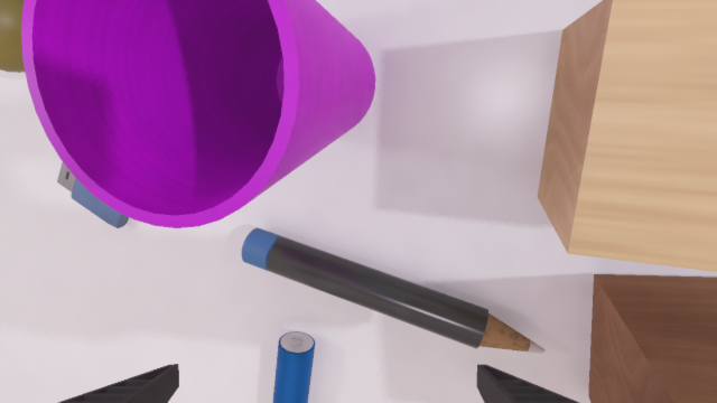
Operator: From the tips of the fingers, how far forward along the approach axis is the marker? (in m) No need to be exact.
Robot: 0.04 m from the fingertips.
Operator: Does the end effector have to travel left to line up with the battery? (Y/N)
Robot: Y.
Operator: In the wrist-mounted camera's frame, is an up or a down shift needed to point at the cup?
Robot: It has to go up to point at the cup.
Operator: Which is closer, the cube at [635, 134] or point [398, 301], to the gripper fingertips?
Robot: Point [398, 301] is closer.
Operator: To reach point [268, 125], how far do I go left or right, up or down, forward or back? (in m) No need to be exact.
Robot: You'd move 0.03 m left, 0.09 m up and 0.03 m forward.
